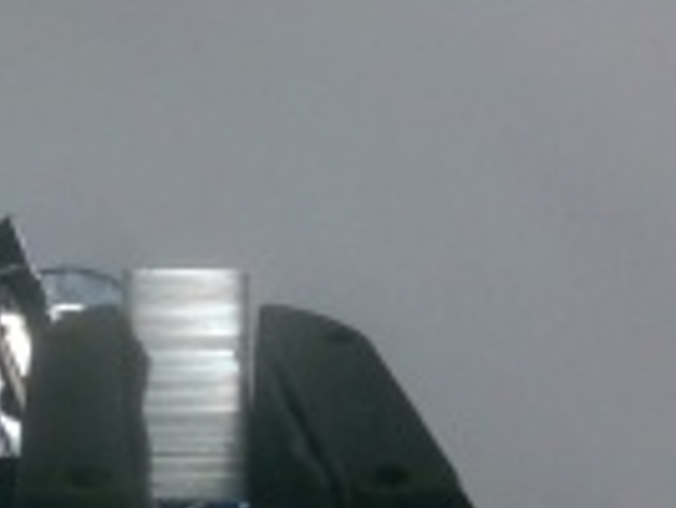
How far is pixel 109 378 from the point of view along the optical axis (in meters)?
0.090

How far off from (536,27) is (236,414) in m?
0.174

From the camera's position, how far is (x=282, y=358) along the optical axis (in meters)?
0.094

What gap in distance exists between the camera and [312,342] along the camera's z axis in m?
0.098

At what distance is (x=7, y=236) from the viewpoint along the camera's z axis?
0.154m

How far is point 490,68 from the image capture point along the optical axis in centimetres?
24.4

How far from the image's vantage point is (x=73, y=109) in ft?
0.719

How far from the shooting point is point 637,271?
0.726 feet

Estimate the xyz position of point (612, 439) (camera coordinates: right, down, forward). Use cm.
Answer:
(4.5, 3.2, 20.1)

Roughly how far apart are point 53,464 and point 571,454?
0.445 ft

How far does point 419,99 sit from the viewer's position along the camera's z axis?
9.30 inches

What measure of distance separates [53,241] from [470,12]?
106 mm

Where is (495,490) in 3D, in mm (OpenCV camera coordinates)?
(25, 39, 191)

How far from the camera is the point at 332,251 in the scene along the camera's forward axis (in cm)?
21.1

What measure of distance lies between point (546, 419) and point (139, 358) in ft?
0.389

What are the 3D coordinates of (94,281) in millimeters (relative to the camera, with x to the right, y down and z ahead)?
(-41, 5, 183)
